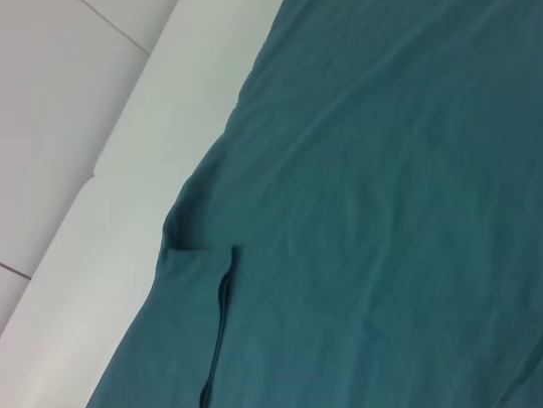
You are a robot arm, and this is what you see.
Does the spot at [446, 388] fall at a range of less than 70cm from the camera?
yes

Estimate depth: the spot at [280, 140]. (Unit: centimeters)
Approximately 54.4cm.

Camera distance of the spot at [377, 308]? (Unit: centimeters)
Depth: 36.4cm.

If I'm looking through this camera, how far away is the spot at [67, 141]? (Unit: centimeters)
About 85.9cm.

Depth-wise, the spot at [28, 144] or the spot at [348, 98]: which comes first?
That would be the spot at [348, 98].

